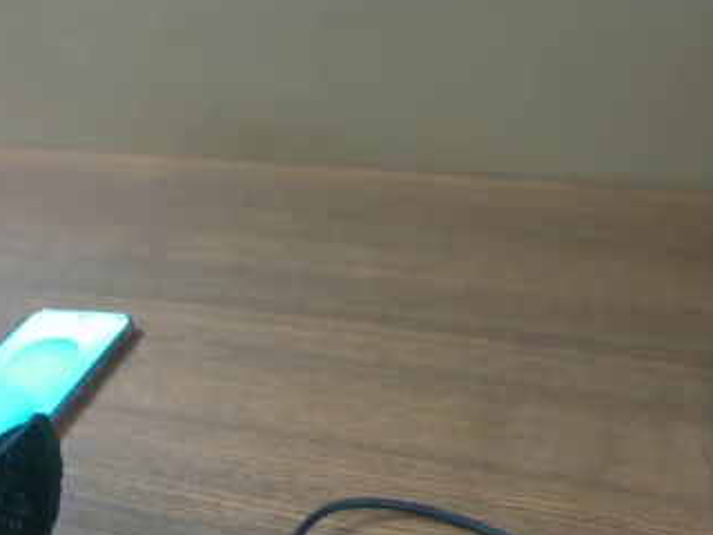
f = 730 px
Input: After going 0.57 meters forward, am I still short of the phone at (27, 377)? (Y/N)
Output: N.
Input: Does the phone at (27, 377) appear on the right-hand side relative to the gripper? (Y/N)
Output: N.
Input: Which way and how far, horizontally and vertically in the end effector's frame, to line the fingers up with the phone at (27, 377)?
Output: 0.208 meters to the left, 0.180 meters down.
